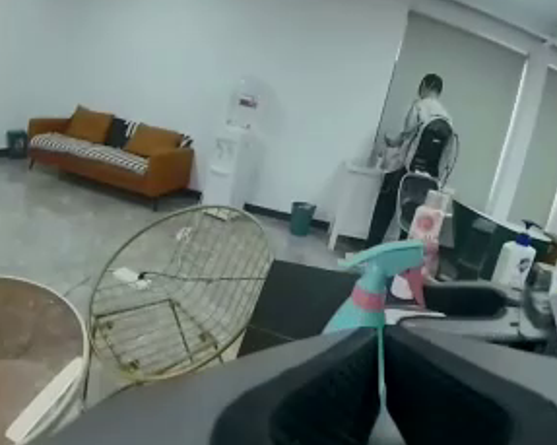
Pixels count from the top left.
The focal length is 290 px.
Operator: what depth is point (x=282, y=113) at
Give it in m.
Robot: 2.818 meters
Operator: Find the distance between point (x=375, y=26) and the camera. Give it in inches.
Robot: 93.1 inches
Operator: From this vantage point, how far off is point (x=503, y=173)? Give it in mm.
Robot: 2566 millimeters
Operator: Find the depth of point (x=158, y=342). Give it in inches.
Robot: 52.9 inches
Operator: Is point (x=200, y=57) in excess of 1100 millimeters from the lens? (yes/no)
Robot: yes
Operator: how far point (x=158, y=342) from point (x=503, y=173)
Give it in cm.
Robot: 342.0 centimeters
